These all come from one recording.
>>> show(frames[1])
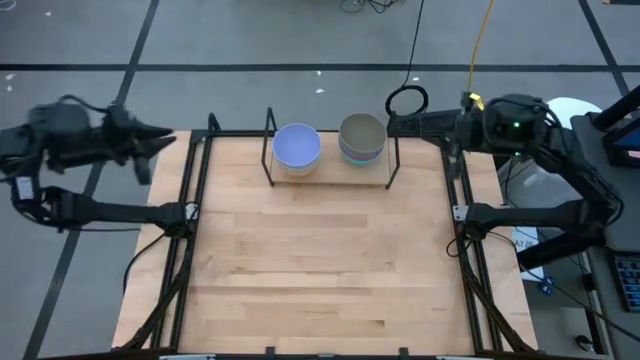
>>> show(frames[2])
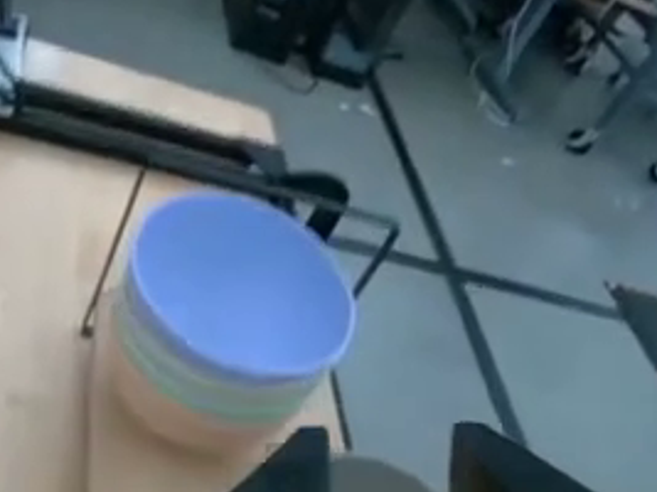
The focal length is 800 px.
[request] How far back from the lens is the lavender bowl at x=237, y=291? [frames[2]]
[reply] The lavender bowl at x=237, y=291 lies at roughly 51.0cm from the camera.
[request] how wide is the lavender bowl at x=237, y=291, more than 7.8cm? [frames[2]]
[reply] yes
